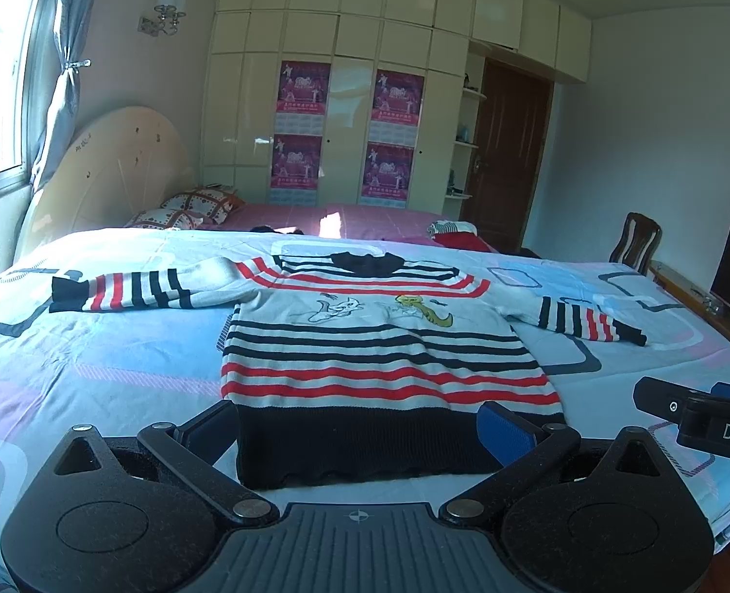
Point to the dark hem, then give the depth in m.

x=359, y=442, 0.3 m

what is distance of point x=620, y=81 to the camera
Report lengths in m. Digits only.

2.2

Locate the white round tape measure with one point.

not visible

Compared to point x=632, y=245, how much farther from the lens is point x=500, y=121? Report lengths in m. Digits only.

0.9

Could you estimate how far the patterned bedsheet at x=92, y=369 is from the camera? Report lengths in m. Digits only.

0.3

